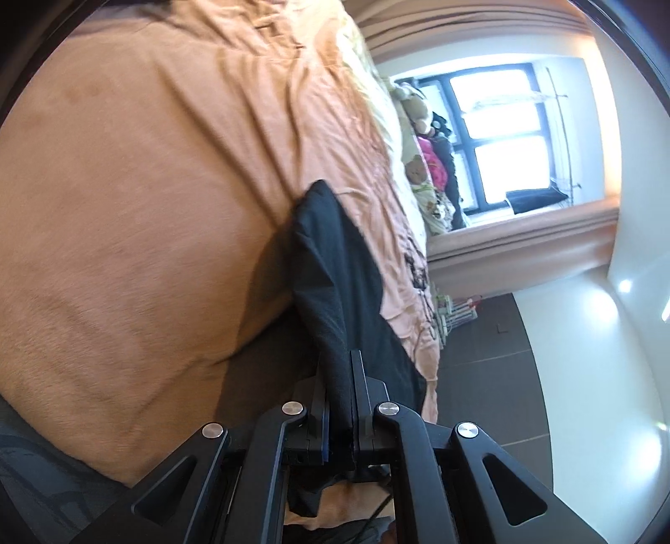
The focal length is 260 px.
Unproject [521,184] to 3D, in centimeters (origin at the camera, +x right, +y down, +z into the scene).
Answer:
(201.0, -114.2, 209.3)

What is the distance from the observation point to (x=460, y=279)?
188.6cm

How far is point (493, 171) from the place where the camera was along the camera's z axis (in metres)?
2.137

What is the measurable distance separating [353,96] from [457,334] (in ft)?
6.208

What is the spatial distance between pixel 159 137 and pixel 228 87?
0.138 meters

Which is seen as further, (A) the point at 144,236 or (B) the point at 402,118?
(B) the point at 402,118

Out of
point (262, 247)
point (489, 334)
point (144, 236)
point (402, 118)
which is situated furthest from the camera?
point (489, 334)

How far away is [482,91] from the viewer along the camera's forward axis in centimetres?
154.2

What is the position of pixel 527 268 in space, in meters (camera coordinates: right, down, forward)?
(1.560, -0.174, 1.681)

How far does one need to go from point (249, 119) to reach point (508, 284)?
2.227 metres

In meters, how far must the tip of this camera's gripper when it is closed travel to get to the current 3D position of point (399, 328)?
0.526

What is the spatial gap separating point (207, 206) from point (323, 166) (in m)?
0.293

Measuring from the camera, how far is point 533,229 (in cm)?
145.3

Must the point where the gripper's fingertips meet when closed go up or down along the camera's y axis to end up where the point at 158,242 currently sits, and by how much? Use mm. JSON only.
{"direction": "up", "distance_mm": 64}

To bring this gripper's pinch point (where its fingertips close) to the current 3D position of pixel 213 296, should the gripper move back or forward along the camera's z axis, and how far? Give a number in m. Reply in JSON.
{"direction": "forward", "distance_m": 0.030}

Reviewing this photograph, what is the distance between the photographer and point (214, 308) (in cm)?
15.8

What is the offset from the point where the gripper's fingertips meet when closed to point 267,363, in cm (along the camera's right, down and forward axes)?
(-5.2, 2.1, 5.4)

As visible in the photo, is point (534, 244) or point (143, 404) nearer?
point (143, 404)

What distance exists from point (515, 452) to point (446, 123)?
2.764 m

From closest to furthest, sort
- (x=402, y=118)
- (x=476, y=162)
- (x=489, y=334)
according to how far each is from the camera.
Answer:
(x=402, y=118) → (x=489, y=334) → (x=476, y=162)

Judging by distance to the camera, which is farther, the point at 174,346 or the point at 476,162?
the point at 476,162

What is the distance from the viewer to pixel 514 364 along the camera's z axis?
5.064ft

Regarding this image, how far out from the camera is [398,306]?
64.2cm

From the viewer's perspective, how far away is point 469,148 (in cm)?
205.6

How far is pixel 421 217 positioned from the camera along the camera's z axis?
1608 millimetres

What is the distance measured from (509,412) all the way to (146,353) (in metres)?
1.934

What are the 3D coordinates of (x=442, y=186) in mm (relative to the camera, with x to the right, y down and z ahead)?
(800, -776, 1717)
